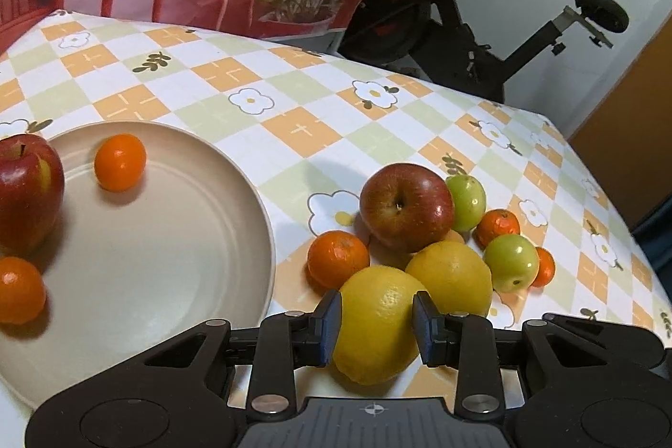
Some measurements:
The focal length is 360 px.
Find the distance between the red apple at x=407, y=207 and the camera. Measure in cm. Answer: 23
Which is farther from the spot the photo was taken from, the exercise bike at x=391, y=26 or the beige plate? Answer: exercise bike
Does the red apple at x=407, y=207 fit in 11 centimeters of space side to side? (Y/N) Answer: Y
